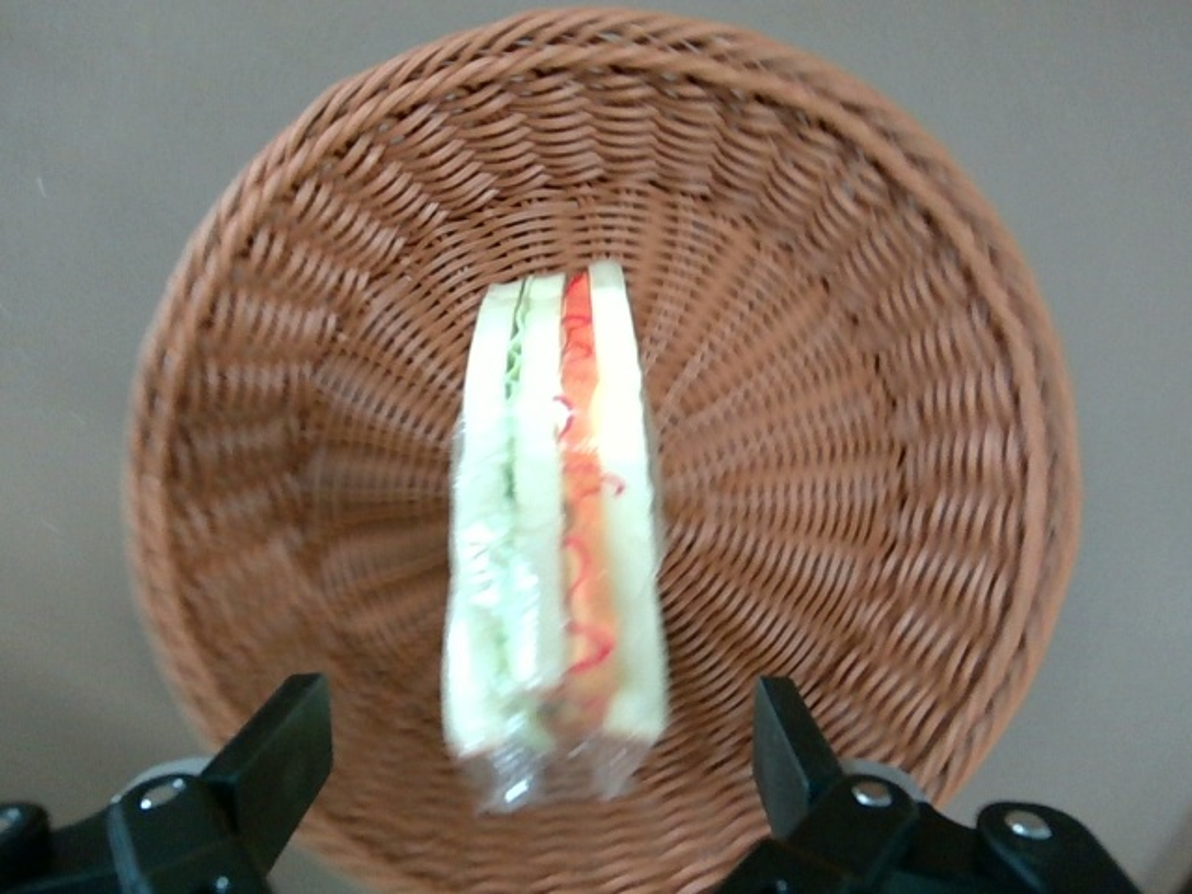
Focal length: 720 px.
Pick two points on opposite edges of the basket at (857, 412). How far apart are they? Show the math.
True size ≈ 28.9 cm
Opposite edges: (129, 451), (1077, 451)
Size in pixels = 1077 - 129 = 948 px
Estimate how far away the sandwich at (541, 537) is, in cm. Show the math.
True size ≈ 5.3 cm
Opposite edges: (449, 541), (661, 532)
Size in pixels = √((661 - 449)² + (541 - 532)²) = 212 px
Distance from the camera = focal length × true size / size in pixels = 720 × 5.3 / 212 = 18.0 cm
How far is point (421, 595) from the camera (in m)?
0.27
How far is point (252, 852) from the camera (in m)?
0.11
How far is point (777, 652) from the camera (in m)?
0.27
